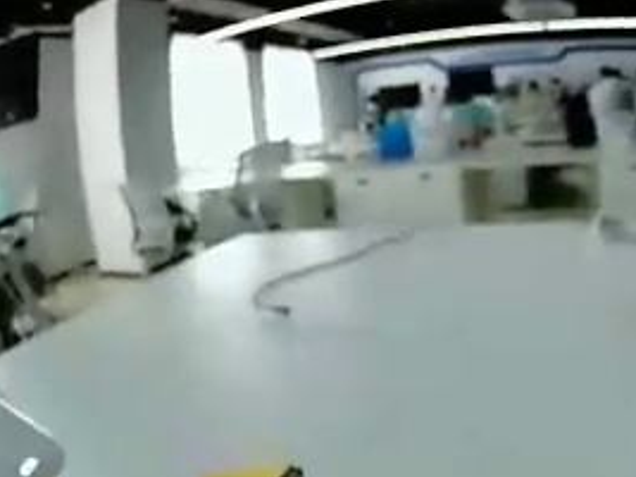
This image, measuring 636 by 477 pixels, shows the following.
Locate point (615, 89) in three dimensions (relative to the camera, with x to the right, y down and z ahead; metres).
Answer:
(2.088, -1.114, 3.061)

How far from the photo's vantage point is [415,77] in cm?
555.8

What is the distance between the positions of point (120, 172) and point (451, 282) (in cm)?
420.0

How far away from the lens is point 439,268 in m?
0.87

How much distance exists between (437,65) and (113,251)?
399.6 centimetres

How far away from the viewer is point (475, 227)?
1126mm

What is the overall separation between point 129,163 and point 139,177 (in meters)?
0.17

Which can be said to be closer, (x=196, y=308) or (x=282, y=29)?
(x=196, y=308)

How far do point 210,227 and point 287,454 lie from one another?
129.30 inches

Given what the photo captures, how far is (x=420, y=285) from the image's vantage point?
79.8cm

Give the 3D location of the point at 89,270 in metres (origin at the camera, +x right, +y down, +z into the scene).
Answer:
(-2.409, 0.317, 4.835)

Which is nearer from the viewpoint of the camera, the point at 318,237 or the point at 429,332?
the point at 429,332

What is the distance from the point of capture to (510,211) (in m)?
4.50

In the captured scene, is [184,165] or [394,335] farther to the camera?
[184,165]

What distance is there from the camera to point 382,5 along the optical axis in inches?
213.67

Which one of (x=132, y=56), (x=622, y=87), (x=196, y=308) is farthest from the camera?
(x=132, y=56)

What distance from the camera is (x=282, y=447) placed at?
43.2cm

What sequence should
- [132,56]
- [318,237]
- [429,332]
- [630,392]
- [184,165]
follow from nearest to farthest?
[630,392] → [429,332] → [318,237] → [132,56] → [184,165]

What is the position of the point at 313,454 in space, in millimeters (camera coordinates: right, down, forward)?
(-14, 184, 413)

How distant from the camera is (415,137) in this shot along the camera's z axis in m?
3.69

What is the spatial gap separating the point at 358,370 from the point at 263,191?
2.63 m

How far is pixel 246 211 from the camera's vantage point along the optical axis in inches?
128.72

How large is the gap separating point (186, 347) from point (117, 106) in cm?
416.6
